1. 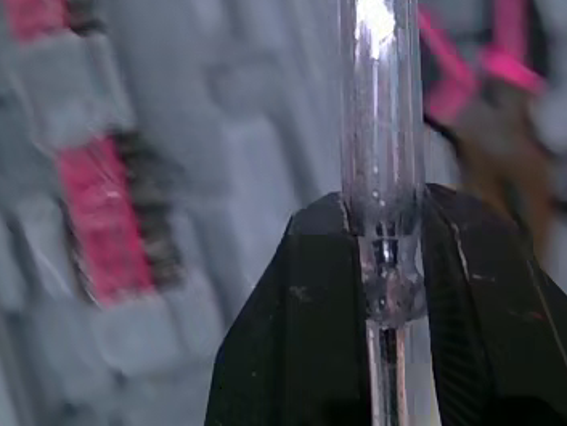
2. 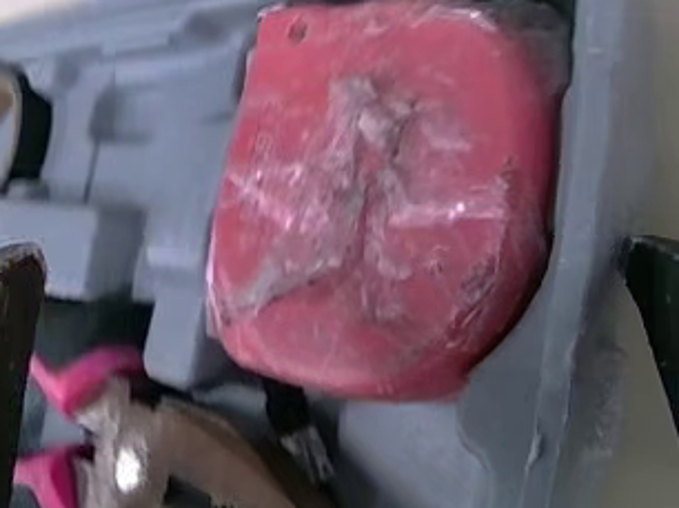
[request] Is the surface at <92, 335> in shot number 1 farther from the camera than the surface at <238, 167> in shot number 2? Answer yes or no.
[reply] Yes
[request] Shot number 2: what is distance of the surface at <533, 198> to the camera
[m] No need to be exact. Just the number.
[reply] 0.10
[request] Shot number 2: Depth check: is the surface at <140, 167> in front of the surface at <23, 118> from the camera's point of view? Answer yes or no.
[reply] Yes
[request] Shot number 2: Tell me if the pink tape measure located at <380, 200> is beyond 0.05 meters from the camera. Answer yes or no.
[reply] Yes
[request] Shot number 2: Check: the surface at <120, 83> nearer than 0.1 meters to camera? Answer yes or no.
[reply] No
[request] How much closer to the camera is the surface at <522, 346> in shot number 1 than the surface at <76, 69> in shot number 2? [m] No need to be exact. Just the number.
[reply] 0.14
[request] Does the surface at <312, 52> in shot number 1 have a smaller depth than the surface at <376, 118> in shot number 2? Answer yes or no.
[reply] No
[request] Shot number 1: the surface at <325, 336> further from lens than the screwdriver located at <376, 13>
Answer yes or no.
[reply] No
